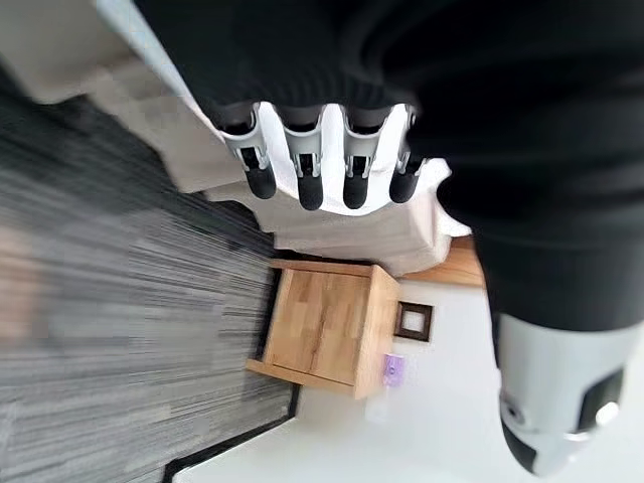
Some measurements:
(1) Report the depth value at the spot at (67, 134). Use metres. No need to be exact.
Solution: Roughly 0.55 m
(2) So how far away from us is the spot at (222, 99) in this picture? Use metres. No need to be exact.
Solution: Roughly 0.08 m
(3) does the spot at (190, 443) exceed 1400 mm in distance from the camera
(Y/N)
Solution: N
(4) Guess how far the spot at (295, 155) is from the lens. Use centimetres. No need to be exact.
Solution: Roughly 14 cm
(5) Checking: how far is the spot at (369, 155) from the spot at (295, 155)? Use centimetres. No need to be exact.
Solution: Roughly 3 cm
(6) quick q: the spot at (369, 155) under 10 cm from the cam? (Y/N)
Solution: N
